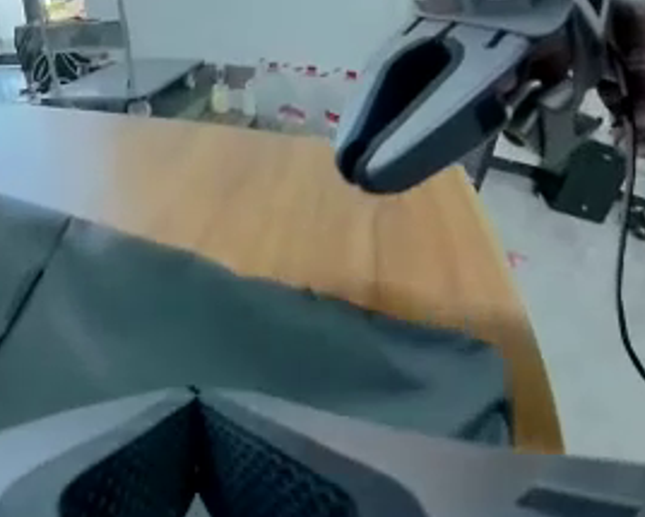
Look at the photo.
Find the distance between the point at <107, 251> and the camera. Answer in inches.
Around 11.6 inches.

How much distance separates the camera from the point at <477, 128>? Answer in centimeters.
17.5 centimeters.

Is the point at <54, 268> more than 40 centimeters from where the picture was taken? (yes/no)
No.

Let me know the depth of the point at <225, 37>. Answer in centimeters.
Roughly 217.2 centimeters.

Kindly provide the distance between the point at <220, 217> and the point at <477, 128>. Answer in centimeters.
Roughly 27.5 centimeters in a straight line.

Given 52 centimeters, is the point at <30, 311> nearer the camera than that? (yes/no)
Yes.

